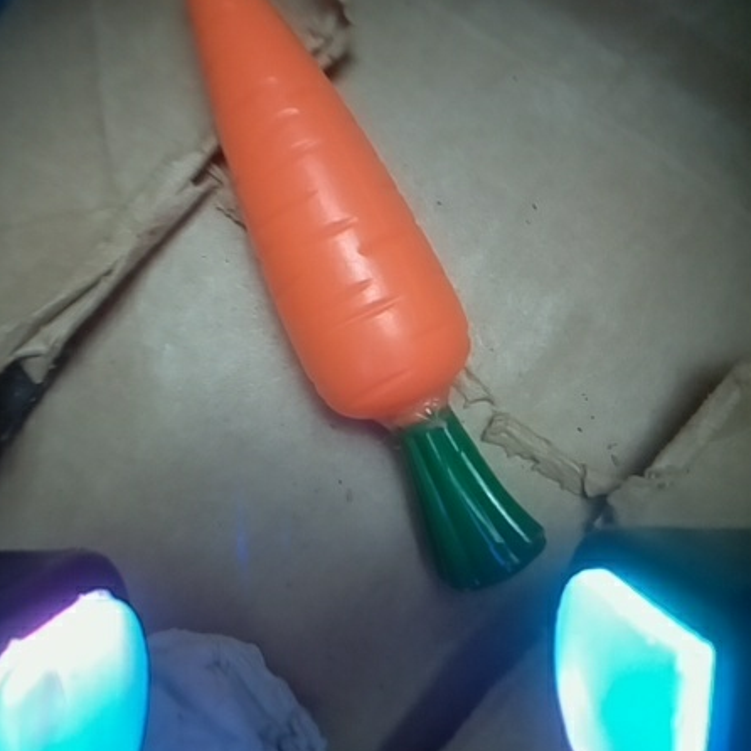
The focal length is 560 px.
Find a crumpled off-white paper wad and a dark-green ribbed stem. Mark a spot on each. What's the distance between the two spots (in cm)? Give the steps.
Crumpled off-white paper wad: at (236, 714), depth ≈ 8.6 cm
Dark-green ribbed stem: at (474, 504), depth ≈ 9.2 cm
Gap across the image ≈ 5.1 cm
Depth gap = 9.2 - 8.6 = 0.6 cm
Total distance = sqrt(gap across the image^2 + depth gap^2) = sqrt(5.1^2 + 0.6^2) = 5.1 cm
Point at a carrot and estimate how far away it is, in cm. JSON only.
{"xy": [335, 233], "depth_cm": 9.1}
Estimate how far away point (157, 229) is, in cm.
10.9
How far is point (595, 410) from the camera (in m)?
0.108
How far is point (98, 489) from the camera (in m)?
0.111
